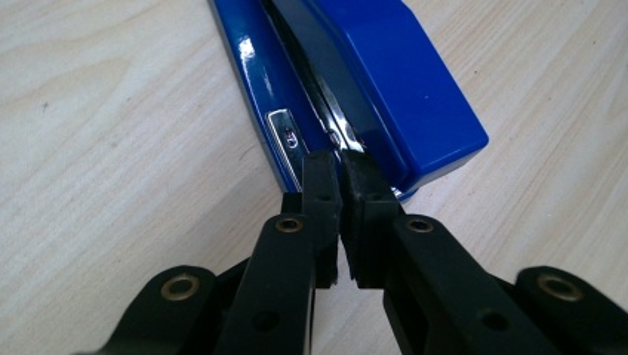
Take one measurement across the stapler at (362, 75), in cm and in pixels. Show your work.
Real span: about 6.6 cm
Endpoints: (255, 123), (431, 45)
Span in pixels = sqrt((431 - 255)^2 + (123 - 45)^2) = 193 px
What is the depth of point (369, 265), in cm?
8.2
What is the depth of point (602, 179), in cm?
15.8
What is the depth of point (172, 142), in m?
0.12
